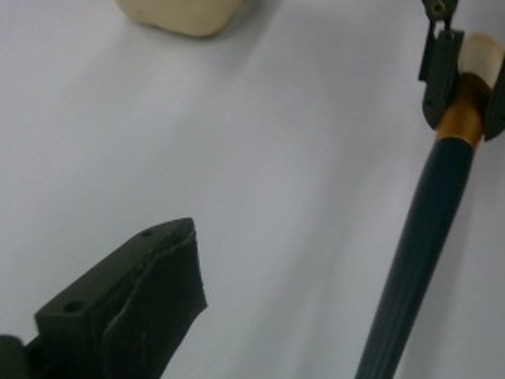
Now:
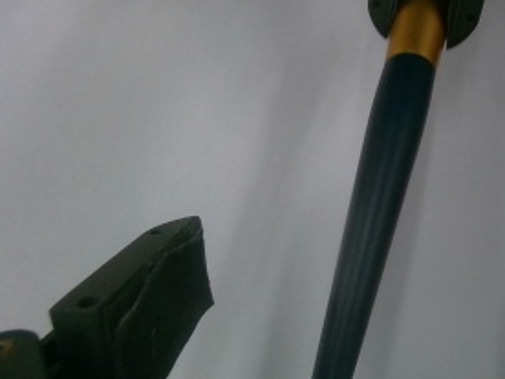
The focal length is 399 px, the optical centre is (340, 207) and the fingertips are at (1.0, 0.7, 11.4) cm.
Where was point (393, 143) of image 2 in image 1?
[437, 198]
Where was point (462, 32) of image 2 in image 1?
[496, 128]
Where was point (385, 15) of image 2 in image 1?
[435, 112]
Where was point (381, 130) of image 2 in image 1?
[428, 188]
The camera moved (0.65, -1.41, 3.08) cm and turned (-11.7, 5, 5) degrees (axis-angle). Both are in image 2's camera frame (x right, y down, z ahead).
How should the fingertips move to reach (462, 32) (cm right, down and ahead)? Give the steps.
Match in image 1: (496, 128)
Lens distortion: small
With the camera's turn undone = (496, 128) rotated by (11.7, -5, -5) degrees = (455, 30)
Disparity in x = 455 - 462 = -7 px, too small to triangulate
Depth ≈ 13.2 cm
Right of the camera = (x - centre x) * depth / focal length = (462 - 340) * 13.2 / 399 = 4.0 cm
Down from the camera = (y - centre y) * depth / focal length = (32 - 207) * 13.2 / 399 = -5.8 cm
From the fingertips = (right, down, depth) - fingertips = (4.0, -5.8, 13.2) - (1.0, 0.7, 11.4) = (3.0, -6.5, 1.8) cm
Between the fingers? no
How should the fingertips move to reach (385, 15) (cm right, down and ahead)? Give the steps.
Match in image 1: (435, 112)
Lens distortion: small
With the camera's turn undone = (435, 112) rotated by (11.7, -5, -5) degrees = (392, 16)
Disparity in x = 392 - 385 = 7 px, too small to triangulate
Depth ≈ 13.3 cm
Right of the camera = (x - centre x) * depth / focal length = (385 - 340) * 13.3 / 399 = 1.5 cm
Down from the camera = (y - centre y) * depth / focal length = (15 - 207) * 13.3 / 399 = -6.4 cm
From the fingertips = (right, down, depth) - fingertips = (1.5, -6.4, 13.3) - (1.0, 0.7, 11.4) = (0.5, -7.1, 1.9) cm
Between the fingers? no
